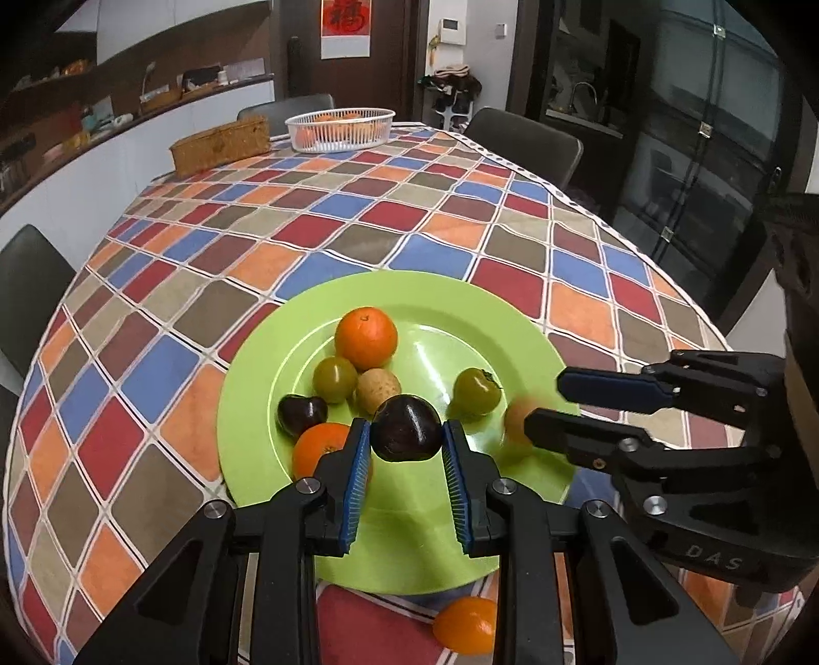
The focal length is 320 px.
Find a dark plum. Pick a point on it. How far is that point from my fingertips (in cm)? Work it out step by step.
Where the fingertips would meet: pixel (405, 429), depth: about 13.1 cm
Dark plum: pixel (405, 430), depth: about 11.1 cm
Forward = object depth - fingertip depth = 11.1 - 13.1 = -2.0 cm
Right of the fingertips: about 0.0 cm
Down from the fingertips: about -0.5 cm
Straight-line distance = sqrt(forward^2 + right^2 + down^2) = sqrt((-2.0)^2 + 0.0^2 + (-0.5)^2) = 2.1 cm
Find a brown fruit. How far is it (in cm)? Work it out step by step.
Pixel: (379, 384)
Edge pixels: (359, 400), (393, 374)
Span in pixels = sqrt((393 - 359)^2 + (400 - 374)^2) = 43 px
Actual span: about 2.4 cm
Distance = focal length * actual span / span in pixels = 320 * 2.4 / 43 = 17.9 cm
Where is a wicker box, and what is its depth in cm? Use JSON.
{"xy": [240, 139], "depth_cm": 55.4}
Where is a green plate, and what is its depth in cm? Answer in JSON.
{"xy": [453, 326], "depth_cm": 22.7}
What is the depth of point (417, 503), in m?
0.150
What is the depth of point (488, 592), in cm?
12.1
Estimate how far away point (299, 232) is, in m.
0.330
